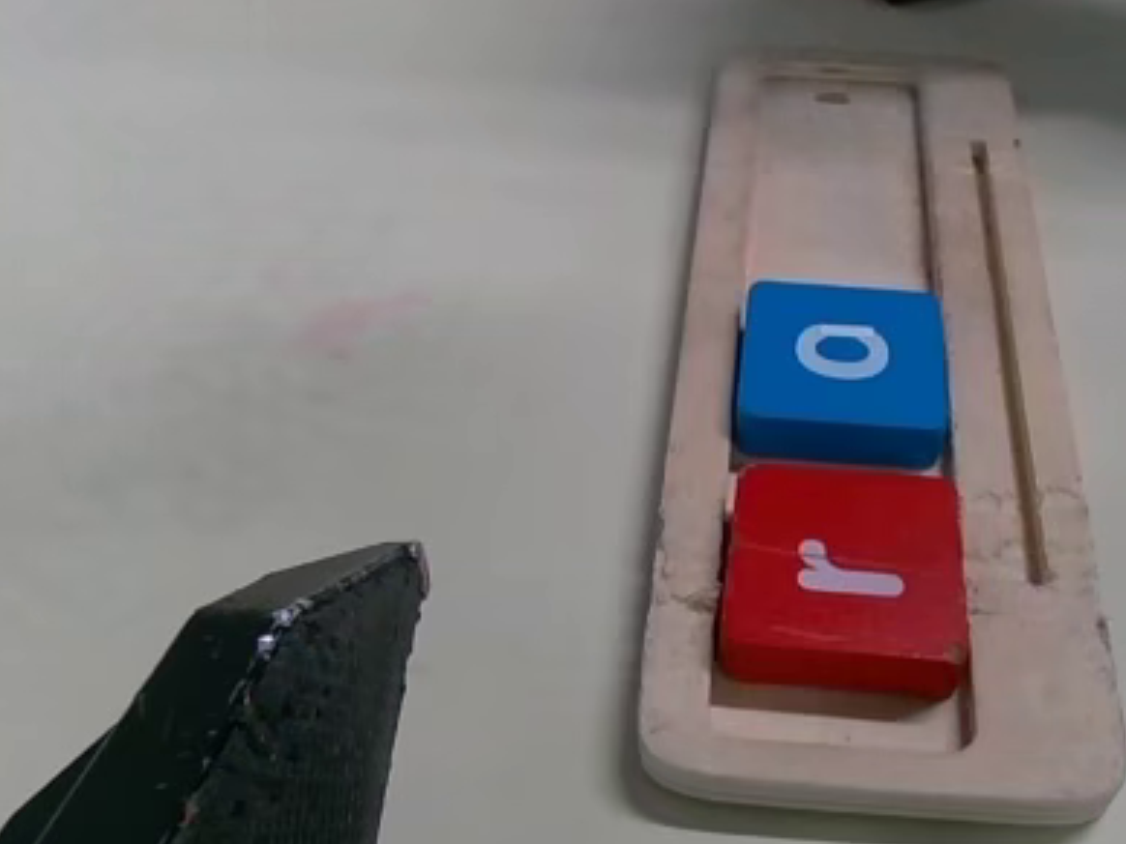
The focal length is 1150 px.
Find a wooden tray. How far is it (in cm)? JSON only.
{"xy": [857, 172], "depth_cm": 22.9}
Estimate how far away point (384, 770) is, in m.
0.10
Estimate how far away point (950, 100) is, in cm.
24.5
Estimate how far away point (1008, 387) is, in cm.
19.2
